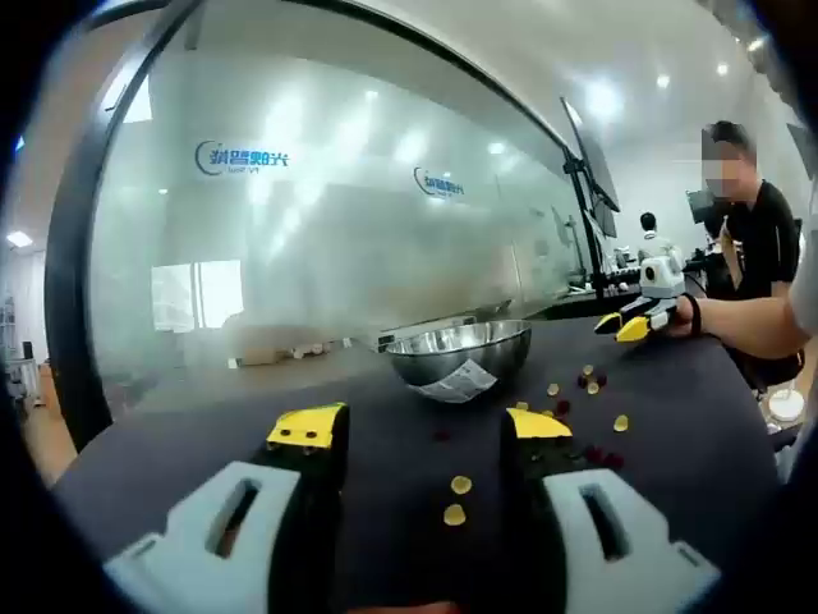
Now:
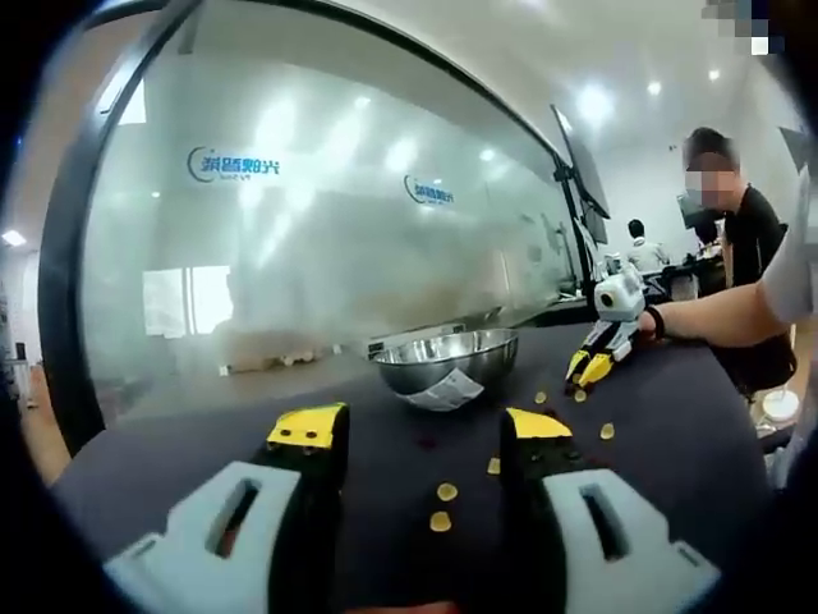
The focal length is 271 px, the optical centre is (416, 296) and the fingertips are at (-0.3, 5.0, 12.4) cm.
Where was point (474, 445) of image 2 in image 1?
[488, 437]
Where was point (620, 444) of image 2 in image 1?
[634, 437]
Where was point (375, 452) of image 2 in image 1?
[382, 447]
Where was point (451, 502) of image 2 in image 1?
[465, 495]
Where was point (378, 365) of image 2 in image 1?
[390, 356]
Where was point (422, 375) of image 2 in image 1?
[434, 366]
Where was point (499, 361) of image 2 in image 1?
[512, 351]
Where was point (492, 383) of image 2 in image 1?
[505, 374]
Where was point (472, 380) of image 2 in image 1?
[485, 371]
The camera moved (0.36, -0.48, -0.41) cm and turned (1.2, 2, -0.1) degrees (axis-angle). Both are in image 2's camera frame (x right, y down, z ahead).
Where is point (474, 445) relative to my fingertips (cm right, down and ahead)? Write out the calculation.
Match in image 1: (488, 437)
Lens distortion: too large to triangulate
Depth: about 24.7 cm
Right of the camera: about 6.1 cm
Down from the camera: about 15.6 cm
Offset = (right, down, depth) - fingertips = (6.1, 15.6, 24.7) - (-0.3, 5.0, 12.4) = (6.4, 10.6, 12.3) cm
Between the fingers? no
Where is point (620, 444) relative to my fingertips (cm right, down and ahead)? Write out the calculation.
Match in image 1: (634, 437)
Lens distortion: too large to triangulate
Depth: about 16.3 cm
Right of the camera: about 18.4 cm
Down from the camera: about 13.4 cm
Offset = (right, down, depth) - fingertips = (18.4, 13.4, 16.3) - (-0.3, 5.0, 12.4) = (18.7, 8.4, 3.9) cm
Between the fingers? no
